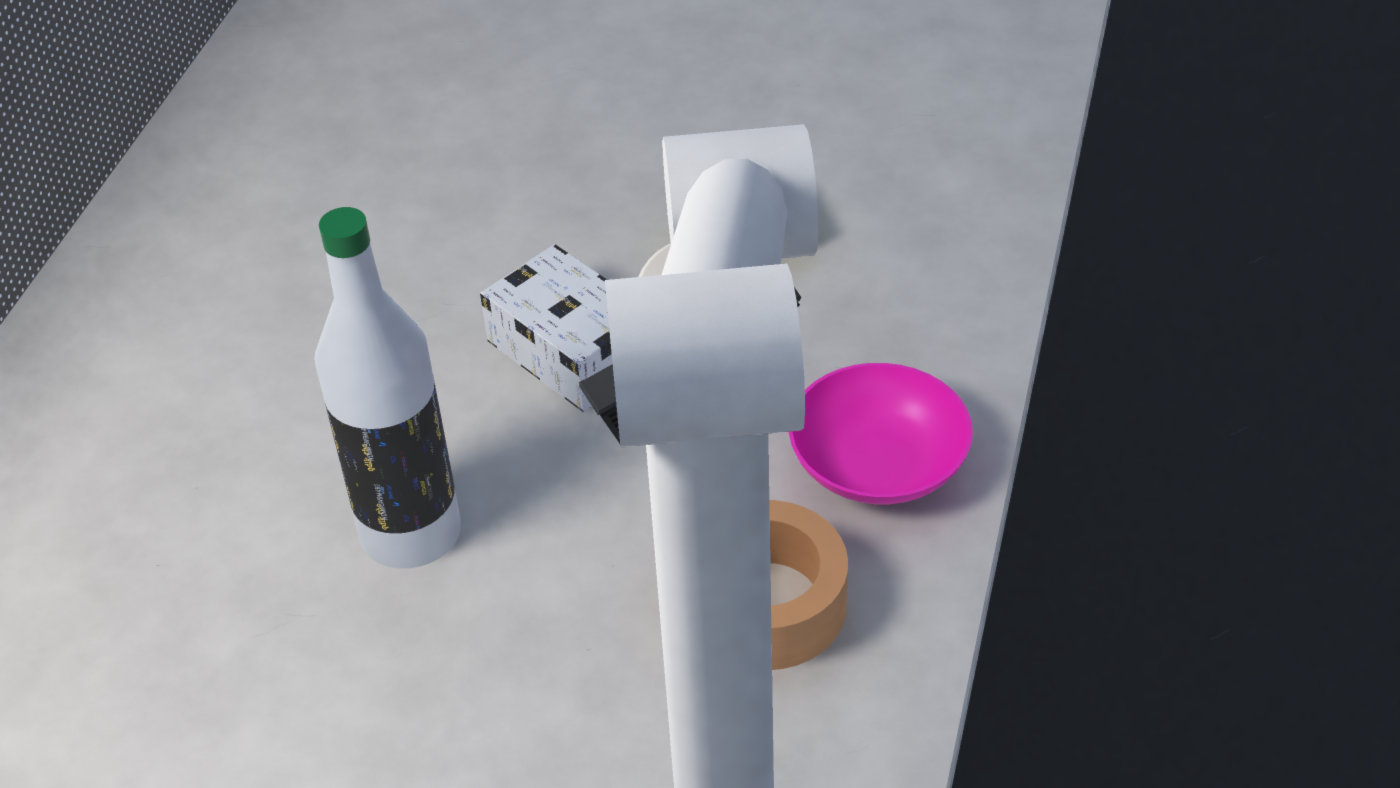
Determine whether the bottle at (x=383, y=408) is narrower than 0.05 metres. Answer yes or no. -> No
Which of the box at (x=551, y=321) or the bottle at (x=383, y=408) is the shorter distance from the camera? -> bottle
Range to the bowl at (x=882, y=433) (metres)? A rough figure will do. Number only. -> 1.5
